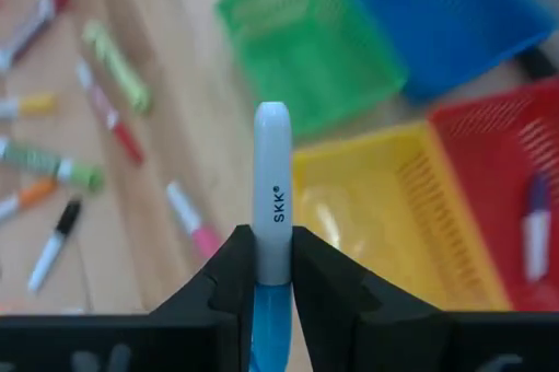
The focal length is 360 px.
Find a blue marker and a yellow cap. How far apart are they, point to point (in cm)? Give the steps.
Blue marker: at (271, 225), depth ~ 9.5 cm
Yellow cap: at (35, 104), depth ~ 36.8 cm
Gap across the image ~ 23.7 cm
Depth gap = 36.8 - 9.5 = 27.3 cm
Straight-line distance = sqrt(gap across the image**2 + depth gap**2) = sqrt(23.7**2 + 27.3**2) = 36.2 cm
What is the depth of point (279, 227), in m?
0.10
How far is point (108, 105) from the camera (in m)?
0.36
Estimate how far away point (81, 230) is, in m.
0.33
